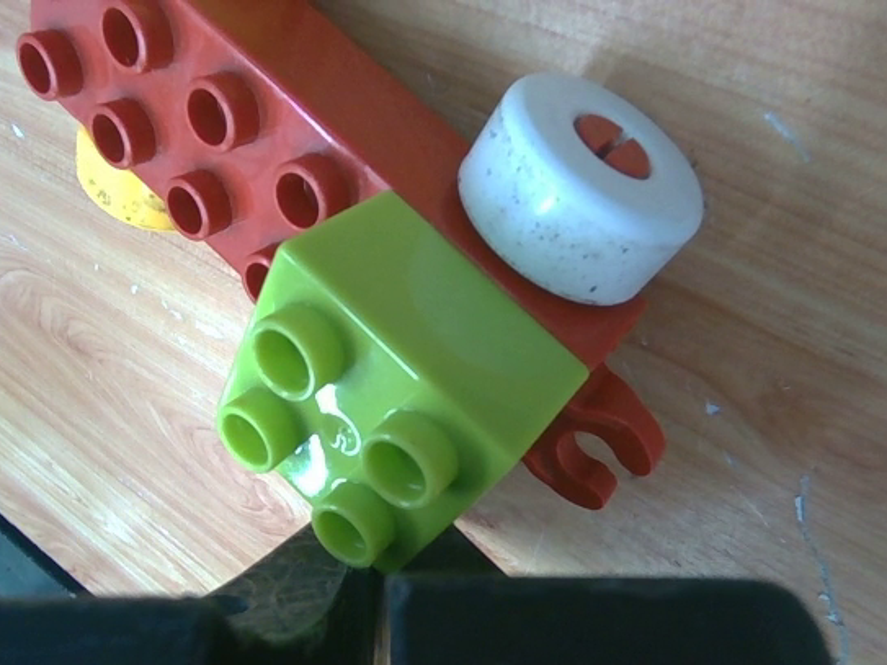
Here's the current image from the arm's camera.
Let's figure out how wide the toy brick at (x=391, y=384) is. Report lengths in cm. 3.1 centimeters
The toy brick at (x=391, y=384) is how far from the camera, in cm? 6.9 centimeters
